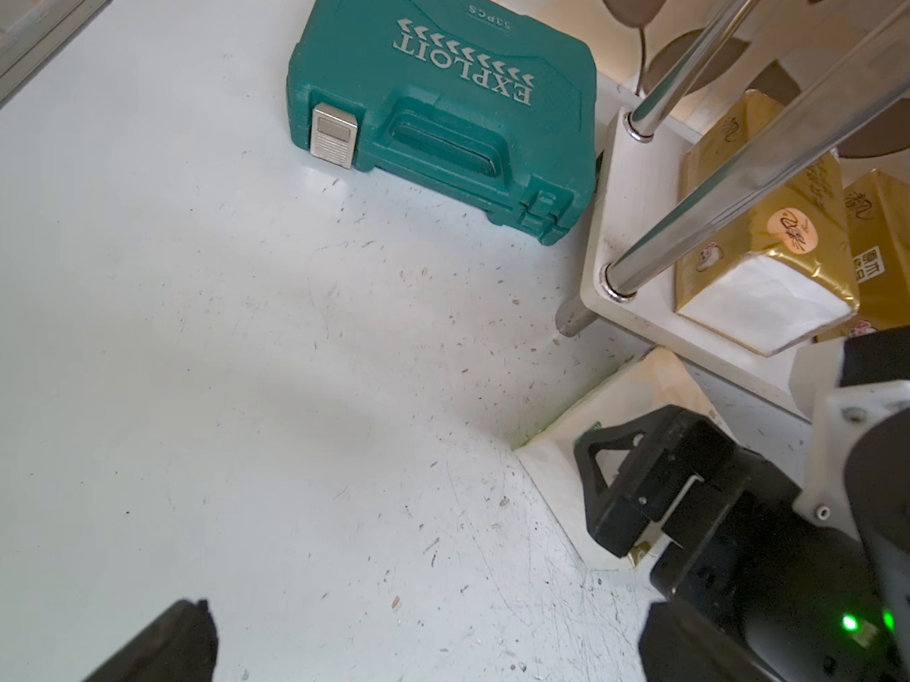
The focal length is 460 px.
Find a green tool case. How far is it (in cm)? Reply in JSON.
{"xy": [443, 91], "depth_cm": 34.4}
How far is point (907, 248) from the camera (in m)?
0.327
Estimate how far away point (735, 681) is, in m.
0.071
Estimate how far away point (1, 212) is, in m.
0.275
